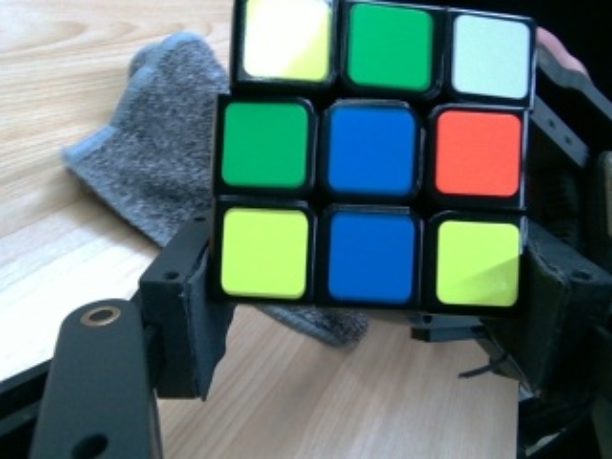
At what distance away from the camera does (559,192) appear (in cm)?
15.5

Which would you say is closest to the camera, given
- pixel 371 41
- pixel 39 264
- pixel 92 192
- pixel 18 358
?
pixel 371 41

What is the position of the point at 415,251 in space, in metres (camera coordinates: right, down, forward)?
(0.021, 0.004, 0.077)

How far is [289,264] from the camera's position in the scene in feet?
0.26

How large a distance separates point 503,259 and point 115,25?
27.3 cm

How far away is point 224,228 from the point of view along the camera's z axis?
79 millimetres

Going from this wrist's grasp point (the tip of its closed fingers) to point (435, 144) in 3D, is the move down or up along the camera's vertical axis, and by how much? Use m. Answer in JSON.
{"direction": "up", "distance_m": 0.018}

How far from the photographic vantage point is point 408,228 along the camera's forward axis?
0.08 meters

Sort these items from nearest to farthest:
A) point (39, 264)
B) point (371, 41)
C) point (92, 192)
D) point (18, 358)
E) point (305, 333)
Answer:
point (371, 41) → point (18, 358) → point (39, 264) → point (92, 192) → point (305, 333)

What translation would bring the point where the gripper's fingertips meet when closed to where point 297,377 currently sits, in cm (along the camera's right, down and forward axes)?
(-1.5, 6.2, 6.9)

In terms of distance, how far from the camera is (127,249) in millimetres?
170

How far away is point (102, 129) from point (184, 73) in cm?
4.5

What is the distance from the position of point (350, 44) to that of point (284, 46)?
0.01 m

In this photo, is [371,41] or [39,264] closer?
[371,41]

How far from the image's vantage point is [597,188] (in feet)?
0.48

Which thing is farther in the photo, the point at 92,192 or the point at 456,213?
the point at 92,192

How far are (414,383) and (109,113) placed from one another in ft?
0.69

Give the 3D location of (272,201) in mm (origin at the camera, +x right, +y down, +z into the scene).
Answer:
(-6, -5, 78)

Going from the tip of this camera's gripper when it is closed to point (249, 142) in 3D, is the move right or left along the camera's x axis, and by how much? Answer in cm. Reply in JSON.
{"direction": "left", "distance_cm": 2.2}

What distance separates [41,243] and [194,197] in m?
0.06

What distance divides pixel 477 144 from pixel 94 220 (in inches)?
5.92

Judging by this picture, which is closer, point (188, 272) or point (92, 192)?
point (188, 272)

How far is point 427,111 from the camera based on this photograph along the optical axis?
0.256 feet

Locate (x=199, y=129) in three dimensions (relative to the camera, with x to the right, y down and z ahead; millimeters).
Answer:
(-50, -48, 197)

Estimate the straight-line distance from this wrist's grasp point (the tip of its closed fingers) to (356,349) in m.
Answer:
0.12

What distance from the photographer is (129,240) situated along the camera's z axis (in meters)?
0.17

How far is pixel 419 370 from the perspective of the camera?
230 millimetres
